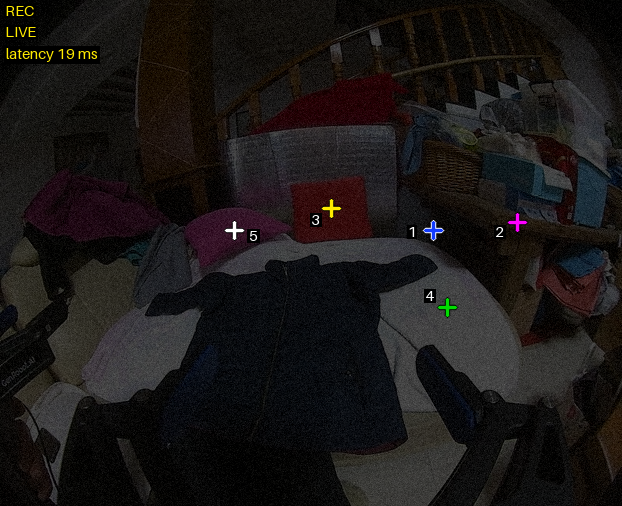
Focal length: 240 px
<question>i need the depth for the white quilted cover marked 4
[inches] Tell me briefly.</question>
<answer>Its depth is about 23.1 inches.</answer>
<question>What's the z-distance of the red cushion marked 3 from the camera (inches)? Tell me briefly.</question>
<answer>I'd estimate 47.3 inches.</answer>
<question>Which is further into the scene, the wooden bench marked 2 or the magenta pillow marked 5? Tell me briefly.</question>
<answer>The magenta pillow is farther.</answer>
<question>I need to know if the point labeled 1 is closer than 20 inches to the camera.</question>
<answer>no</answer>
